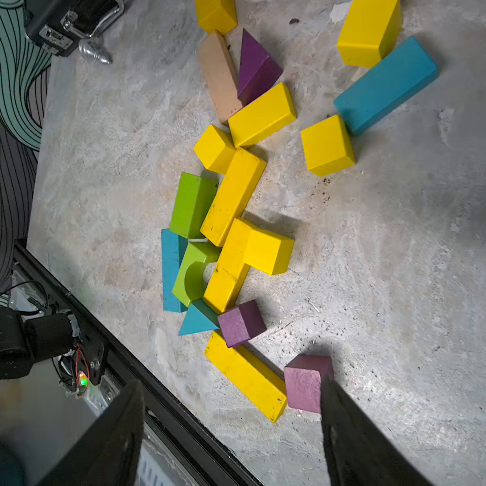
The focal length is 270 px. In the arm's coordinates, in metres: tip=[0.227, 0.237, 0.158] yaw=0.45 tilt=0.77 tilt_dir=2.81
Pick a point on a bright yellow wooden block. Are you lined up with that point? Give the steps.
Bright yellow wooden block: at (235, 361)
Going straight down, the gripper lands at: (336, 315)
Gap right in the picture: about -0.090 m
Gap up in the picture: about -0.050 m
Picture right, in the arm's axes = (cos(yaw), sin(yaw)) = (cos(0.45), sin(0.45)) = (0.900, 0.435)
Picture up, in the arm's axes = (-sin(yaw), cos(yaw)) = (-0.435, 0.900)
Move = gap right * picture right + gap up * picture up = -0.090 * (0.900, 0.435) + (-0.050) * (-0.435, 0.900) = (-0.059, -0.084) m
New position = tip + move = (0.227, 0.237) + (-0.059, -0.084) = (0.168, 0.153) m
Distance to move = sqrt((-0.059)^2 + (-0.084)^2) = 0.103 m
Lined up (within 0.02 m)? 0.103 >= 0.02, so no
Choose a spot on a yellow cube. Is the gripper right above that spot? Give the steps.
Yellow cube: at (214, 149)
Going straight down, the gripper lands at: (336, 315)
Gap right in the picture: about -0.103 m
Gap up in the picture: about 0.141 m
Picture right, in the arm's axes = (cos(yaw), sin(yaw)) = (cos(0.45), sin(0.45)) = (0.900, 0.435)
Picture up, in the arm's axes = (-sin(yaw), cos(yaw)) = (-0.435, 0.900)
Move = gap right * picture right + gap up * picture up = -0.103 * (0.900, 0.435) + 0.141 * (-0.435, 0.900) = (-0.154, 0.082) m
New position = tip + move = (0.227, 0.237) + (-0.154, 0.082) = (0.073, 0.319) m
Distance to move = sqrt((-0.154)^2 + 0.082^2) = 0.174 m
Lined up (within 0.02 m)? 0.174 >= 0.02, so no
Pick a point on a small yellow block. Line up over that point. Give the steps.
Small yellow block: at (327, 146)
Going straight down, the gripper lands at: (336, 315)
Gap right in the picture: about 0.002 m
Gap up in the picture: about 0.122 m
Picture right, in the arm's axes = (cos(yaw), sin(yaw)) = (cos(0.45), sin(0.45)) = (0.900, 0.435)
Picture up, in the arm's axes = (-sin(yaw), cos(yaw)) = (-0.435, 0.900)
Move = gap right * picture right + gap up * picture up = 0.002 * (0.900, 0.435) + 0.122 * (-0.435, 0.900) = (-0.051, 0.111) m
New position = tip + move = (0.227, 0.237) + (-0.051, 0.111) = (0.176, 0.348) m
Distance to move = sqrt((-0.051)^2 + 0.111^2) = 0.122 m
Lined up before moving (within 0.02 m)? 0.122 >= 0.02, so no
